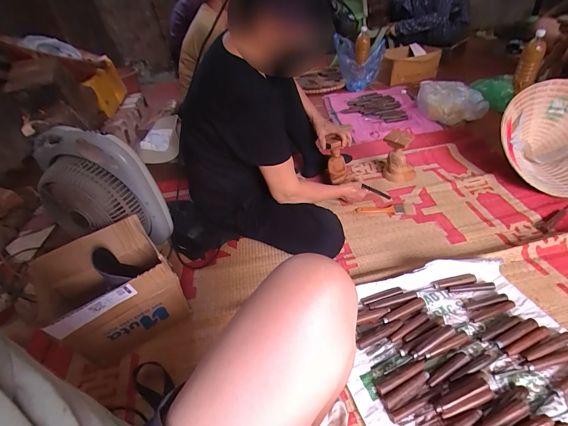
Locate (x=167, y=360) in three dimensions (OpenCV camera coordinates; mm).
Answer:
(-272, 344, 701)

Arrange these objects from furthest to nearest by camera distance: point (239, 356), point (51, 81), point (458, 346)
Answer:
point (51, 81), point (458, 346), point (239, 356)

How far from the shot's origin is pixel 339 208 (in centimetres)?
103.4

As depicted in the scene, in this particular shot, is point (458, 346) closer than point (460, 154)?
Yes

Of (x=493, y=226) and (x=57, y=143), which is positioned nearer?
(x=57, y=143)

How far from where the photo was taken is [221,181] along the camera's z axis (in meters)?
0.829

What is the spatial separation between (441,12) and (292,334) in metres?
2.313

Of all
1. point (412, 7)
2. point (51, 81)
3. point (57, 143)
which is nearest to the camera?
point (57, 143)

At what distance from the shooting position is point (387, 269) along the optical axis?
0.798 metres

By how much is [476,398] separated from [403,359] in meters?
0.133

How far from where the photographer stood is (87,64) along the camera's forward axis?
1274 mm

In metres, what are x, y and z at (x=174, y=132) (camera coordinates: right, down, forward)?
(-0.454, -0.334, 1.244)

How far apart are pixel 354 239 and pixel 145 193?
1.992 feet

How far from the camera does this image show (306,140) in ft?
3.771

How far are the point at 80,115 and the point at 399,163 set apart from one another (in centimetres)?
127.9

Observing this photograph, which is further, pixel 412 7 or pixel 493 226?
pixel 412 7

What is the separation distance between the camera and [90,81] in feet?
4.378

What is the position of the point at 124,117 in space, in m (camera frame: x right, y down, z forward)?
(-0.780, -0.466, 1.460)

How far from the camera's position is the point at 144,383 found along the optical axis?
0.631 m

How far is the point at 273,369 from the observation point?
1.019ft

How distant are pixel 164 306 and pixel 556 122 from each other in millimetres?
1440

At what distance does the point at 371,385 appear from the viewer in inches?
23.71

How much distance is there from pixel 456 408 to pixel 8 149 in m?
1.580
